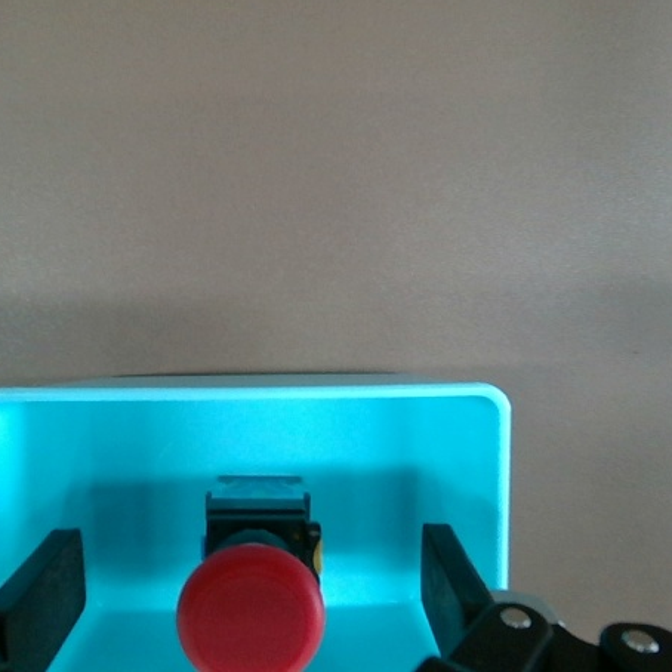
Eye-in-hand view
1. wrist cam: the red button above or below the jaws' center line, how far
down: 0.8cm
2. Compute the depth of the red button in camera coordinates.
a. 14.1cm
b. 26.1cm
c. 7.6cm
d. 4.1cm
a. 14.1cm
